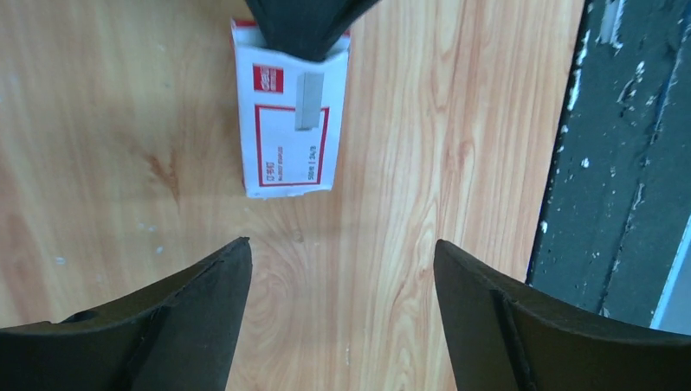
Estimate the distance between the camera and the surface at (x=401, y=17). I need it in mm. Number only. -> 167
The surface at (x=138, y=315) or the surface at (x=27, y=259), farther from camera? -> surface at (x=27, y=259)
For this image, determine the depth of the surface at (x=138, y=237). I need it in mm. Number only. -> 167
